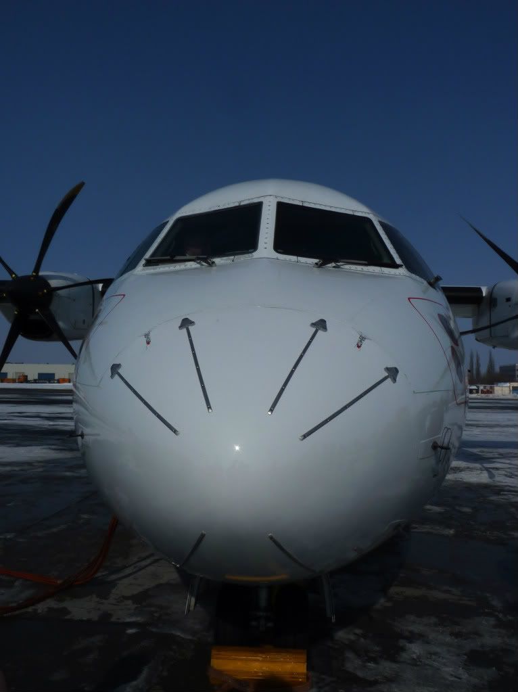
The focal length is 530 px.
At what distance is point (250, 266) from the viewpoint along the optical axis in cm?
340

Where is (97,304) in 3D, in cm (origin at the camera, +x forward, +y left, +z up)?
(1002, 306, 78)

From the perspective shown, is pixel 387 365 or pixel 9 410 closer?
pixel 387 365

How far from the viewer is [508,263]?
7.55 metres

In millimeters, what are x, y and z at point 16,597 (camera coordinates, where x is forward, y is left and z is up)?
(4621, 2118, -2198)

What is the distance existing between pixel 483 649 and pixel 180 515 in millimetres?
2806

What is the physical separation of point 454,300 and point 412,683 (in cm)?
856

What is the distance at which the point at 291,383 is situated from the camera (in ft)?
7.75

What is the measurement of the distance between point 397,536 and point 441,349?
13.3ft

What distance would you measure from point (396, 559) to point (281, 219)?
3888 mm

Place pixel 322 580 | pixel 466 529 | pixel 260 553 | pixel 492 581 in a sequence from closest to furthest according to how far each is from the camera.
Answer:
pixel 260 553 < pixel 322 580 < pixel 492 581 < pixel 466 529

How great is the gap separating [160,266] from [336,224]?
144 centimetres

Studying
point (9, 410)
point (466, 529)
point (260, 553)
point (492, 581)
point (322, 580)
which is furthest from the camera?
point (9, 410)

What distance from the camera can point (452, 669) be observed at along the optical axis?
3.48m

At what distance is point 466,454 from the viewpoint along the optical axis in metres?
14.0

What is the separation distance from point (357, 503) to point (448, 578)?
3.52m

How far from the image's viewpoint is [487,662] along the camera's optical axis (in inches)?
141

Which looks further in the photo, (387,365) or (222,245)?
(222,245)

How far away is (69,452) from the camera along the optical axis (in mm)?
13281

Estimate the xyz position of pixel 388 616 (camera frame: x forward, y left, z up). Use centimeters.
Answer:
(425, -104, -218)

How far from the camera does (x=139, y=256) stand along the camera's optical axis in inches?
173

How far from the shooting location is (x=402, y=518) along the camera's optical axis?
281 centimetres

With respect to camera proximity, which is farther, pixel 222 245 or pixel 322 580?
pixel 222 245
